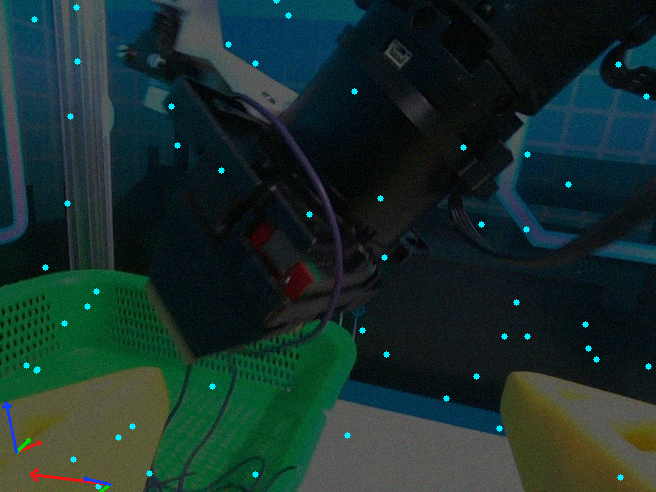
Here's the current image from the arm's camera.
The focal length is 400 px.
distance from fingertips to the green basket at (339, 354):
287 millimeters
